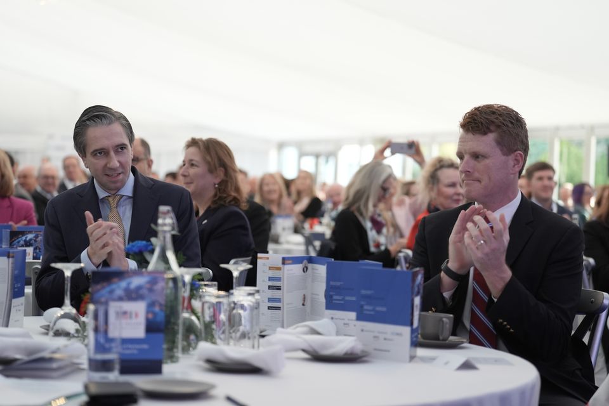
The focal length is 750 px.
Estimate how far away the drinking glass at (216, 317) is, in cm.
189.3
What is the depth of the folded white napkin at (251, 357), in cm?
166.3
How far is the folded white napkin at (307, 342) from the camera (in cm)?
187.4
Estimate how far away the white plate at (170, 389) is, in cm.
143.8
